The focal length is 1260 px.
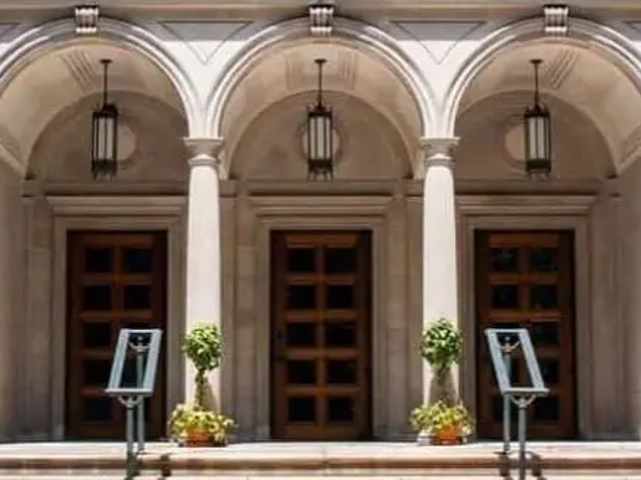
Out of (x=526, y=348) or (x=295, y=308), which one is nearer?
(x=526, y=348)

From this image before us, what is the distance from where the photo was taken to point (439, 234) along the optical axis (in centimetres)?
1427

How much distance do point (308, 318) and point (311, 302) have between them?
231 millimetres

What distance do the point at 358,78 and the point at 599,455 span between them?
6425 millimetres

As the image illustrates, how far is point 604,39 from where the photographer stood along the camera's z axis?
14.6m

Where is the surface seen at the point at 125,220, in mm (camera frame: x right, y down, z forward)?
(-2657, -271, 17208)

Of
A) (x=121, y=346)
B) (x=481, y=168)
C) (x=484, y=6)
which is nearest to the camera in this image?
(x=121, y=346)

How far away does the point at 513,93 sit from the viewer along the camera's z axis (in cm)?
1692

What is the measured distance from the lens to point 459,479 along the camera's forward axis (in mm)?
10763

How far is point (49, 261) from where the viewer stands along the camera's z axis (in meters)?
17.0

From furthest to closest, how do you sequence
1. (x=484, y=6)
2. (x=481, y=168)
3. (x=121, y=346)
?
(x=481, y=168)
(x=484, y=6)
(x=121, y=346)

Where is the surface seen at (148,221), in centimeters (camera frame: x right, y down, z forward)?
(-235, -25, 1717)

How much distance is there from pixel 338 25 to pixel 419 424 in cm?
465

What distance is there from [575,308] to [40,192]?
742 cm

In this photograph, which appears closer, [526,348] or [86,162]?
[526,348]

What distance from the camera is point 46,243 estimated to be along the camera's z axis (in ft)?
55.7

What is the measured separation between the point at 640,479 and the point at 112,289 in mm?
8612

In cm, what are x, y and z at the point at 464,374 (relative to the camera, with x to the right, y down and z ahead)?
(195, 182, 1688)

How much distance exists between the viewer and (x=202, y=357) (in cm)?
1364

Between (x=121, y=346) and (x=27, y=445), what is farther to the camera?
(x=27, y=445)

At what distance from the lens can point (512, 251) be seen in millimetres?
17291

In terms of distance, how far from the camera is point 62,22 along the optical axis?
14.7 m

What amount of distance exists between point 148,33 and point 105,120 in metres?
1.59
